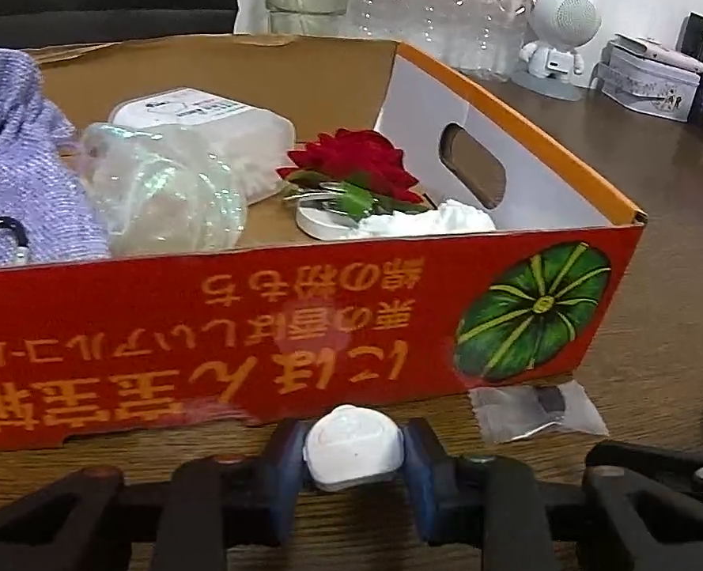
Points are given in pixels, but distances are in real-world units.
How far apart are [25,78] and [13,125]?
0.018 m

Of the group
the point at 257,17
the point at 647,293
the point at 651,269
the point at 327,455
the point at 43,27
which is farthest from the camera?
the point at 257,17

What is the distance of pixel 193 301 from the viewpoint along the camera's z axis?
14.3 cm

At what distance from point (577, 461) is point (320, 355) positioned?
98mm

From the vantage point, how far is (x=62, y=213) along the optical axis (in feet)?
0.584

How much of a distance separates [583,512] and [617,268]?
0.399 ft

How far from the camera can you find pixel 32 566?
0.061 m

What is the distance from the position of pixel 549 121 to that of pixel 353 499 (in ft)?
1.461

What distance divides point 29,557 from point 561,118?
55.6 cm

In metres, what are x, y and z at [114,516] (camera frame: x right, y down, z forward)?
(-0.039, 0.037, 0.085)

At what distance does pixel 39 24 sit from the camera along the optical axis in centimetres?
40.1

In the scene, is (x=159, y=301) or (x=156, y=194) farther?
(x=156, y=194)

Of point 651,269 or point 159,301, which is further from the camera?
point 651,269

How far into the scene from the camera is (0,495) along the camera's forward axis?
145mm

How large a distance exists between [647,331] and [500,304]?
0.122 metres

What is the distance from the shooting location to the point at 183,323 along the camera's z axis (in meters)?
0.146

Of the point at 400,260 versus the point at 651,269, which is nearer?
the point at 400,260

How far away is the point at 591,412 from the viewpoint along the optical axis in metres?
0.204

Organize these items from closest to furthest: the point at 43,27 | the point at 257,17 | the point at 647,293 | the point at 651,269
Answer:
the point at 647,293, the point at 651,269, the point at 43,27, the point at 257,17

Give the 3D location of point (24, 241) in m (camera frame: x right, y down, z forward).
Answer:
(-0.110, -0.015, 0.177)

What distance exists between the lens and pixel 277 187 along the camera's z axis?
0.295 metres

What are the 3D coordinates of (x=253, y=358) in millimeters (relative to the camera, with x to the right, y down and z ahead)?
(-27, 20, 163)

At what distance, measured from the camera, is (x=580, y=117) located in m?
0.539
